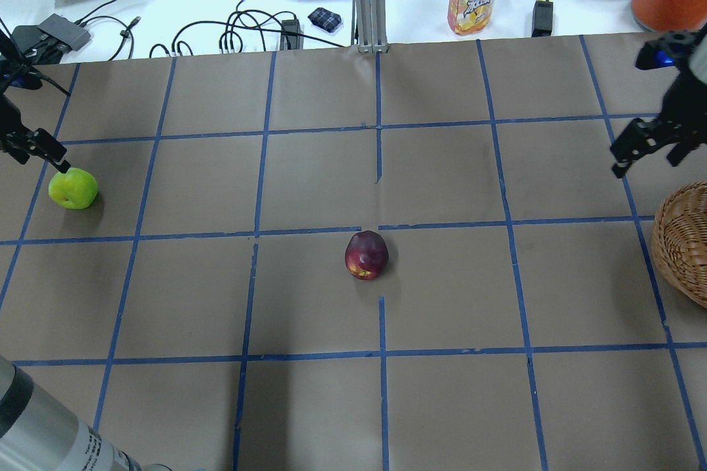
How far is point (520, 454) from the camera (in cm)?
71.0
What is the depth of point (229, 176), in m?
0.951
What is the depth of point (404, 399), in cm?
75.0
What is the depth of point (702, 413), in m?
0.720
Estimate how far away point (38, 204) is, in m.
0.951
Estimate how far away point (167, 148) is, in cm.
99.0
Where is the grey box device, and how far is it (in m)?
(74, 35), 1.227 m
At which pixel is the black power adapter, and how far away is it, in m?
(296, 42), 1.160 m
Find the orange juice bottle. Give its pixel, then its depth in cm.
(464, 17), 114.7 cm
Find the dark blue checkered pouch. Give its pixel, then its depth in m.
(328, 21), 1.210 m
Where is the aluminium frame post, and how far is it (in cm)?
(369, 15), 97.4 cm
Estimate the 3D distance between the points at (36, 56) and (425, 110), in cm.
105.5
